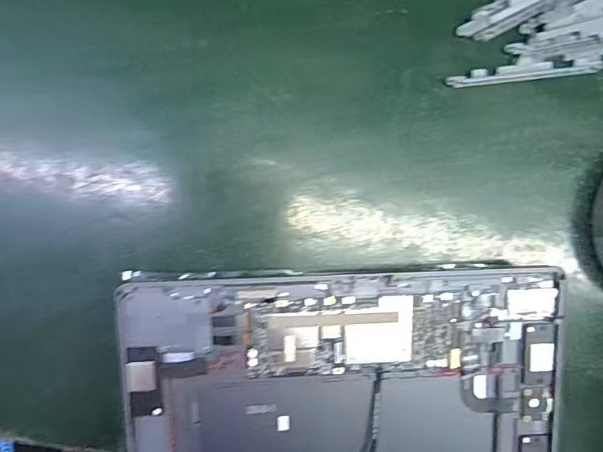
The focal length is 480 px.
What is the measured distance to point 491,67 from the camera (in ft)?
1.032

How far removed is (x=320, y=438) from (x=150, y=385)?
4.14 inches

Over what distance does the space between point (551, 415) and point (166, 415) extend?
0.760 feet

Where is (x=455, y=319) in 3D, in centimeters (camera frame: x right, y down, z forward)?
(8.8, 5.7, 28.9)

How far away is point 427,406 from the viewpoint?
0.290 m

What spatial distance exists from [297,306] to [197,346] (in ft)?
0.201

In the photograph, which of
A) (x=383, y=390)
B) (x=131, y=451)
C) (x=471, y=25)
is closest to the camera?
(x=131, y=451)

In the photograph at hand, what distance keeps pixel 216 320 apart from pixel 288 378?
5.5 cm

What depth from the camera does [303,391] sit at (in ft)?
0.907

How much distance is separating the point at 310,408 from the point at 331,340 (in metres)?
0.043

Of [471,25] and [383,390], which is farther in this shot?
[471,25]

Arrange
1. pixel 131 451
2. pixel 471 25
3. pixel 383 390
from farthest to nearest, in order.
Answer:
pixel 471 25, pixel 383 390, pixel 131 451

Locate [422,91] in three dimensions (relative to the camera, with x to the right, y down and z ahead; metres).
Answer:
(0.071, -0.078, 0.314)

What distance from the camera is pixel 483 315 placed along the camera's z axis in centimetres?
29.2

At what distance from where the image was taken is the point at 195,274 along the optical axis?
0.272 meters

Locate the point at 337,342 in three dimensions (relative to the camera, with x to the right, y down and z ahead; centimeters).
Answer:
(2.0, 6.9, 27.8)

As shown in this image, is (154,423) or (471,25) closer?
(154,423)

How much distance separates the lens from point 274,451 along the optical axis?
27.4 cm

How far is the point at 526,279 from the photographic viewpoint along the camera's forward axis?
0.298 m

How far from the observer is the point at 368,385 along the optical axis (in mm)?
282

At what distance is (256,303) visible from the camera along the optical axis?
270 millimetres

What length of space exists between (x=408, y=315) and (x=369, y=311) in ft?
0.074

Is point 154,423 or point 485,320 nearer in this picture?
point 154,423
